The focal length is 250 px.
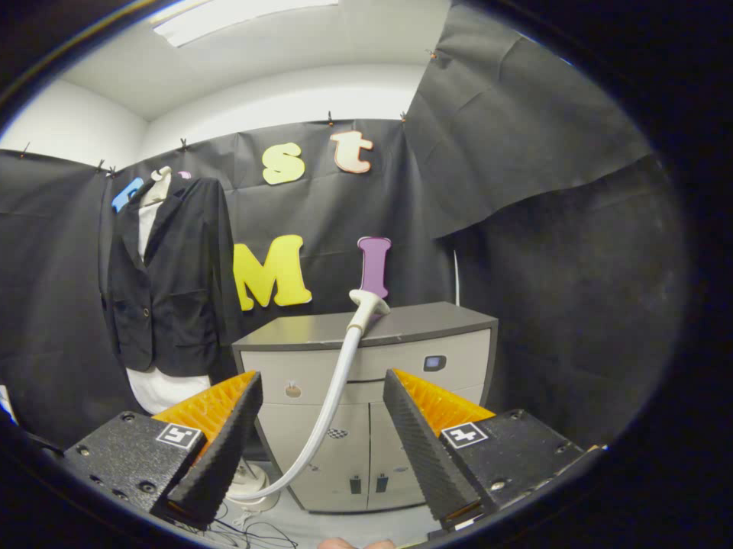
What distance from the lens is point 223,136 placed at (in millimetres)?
965

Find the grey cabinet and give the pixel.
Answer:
[366, 329]

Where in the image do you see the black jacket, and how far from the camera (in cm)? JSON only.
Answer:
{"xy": [166, 283], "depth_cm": 46.1}

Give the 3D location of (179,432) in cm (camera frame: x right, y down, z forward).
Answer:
(-6.6, 7.0, 5.1)

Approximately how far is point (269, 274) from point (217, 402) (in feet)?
2.969

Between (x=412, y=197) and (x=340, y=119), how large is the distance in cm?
60.7

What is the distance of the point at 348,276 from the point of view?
101.0 cm

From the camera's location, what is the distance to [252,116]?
1041 mm

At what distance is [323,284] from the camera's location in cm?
98.7

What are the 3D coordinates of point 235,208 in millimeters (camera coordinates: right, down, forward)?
(-547, -331, 908)

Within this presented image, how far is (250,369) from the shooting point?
1.335 ft

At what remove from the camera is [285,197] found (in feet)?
3.146

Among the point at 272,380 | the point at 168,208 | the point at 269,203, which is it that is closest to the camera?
the point at 272,380

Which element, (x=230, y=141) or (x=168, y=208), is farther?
(x=230, y=141)

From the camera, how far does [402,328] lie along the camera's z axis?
19.43 inches

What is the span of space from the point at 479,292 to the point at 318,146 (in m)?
0.999

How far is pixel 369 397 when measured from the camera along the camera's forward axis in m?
0.441

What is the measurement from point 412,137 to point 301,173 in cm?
55.5

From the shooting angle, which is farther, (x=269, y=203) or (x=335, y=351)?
(x=269, y=203)
